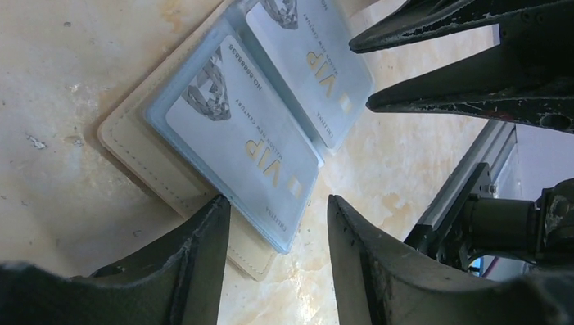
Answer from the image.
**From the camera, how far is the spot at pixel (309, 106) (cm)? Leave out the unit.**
18.3

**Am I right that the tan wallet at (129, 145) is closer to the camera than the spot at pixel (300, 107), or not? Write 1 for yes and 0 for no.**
1

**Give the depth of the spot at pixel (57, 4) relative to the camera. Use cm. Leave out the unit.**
11.1

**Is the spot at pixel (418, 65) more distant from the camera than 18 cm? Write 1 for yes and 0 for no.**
1

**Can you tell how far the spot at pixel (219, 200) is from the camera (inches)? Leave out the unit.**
5.3

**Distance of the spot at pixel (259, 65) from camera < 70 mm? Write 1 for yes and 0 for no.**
0

